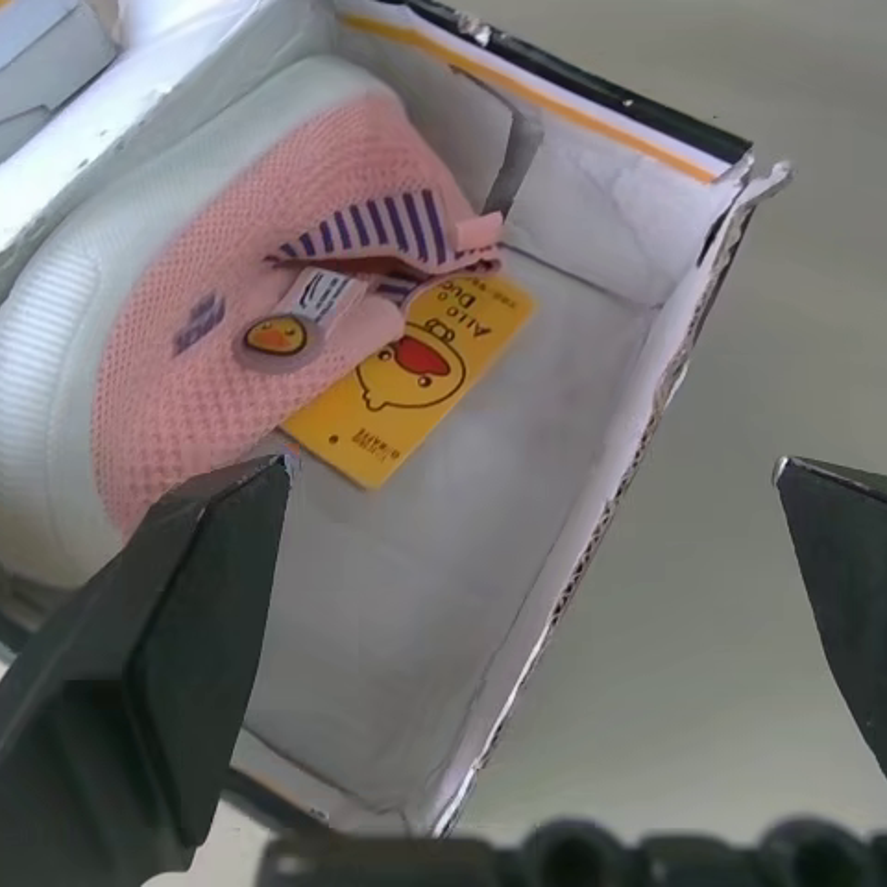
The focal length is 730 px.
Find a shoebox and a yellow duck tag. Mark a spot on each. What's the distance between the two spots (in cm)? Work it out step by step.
Shoebox: at (425, 586), depth ≈ 19.5 cm
Yellow duck tag: at (368, 424), depth ≈ 20.5 cm
Offset across the image ≈ 4.7 cm
Depth offset = 20.5 - 19.5 = 1.0 cm
Total distance = sqrt(offset across the image^2 + depth offset^2) = sqrt(4.7^2 + 1.0^2) = 4.8 cm
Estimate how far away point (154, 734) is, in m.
0.063
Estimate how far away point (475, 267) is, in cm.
22.0
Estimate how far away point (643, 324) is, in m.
0.232
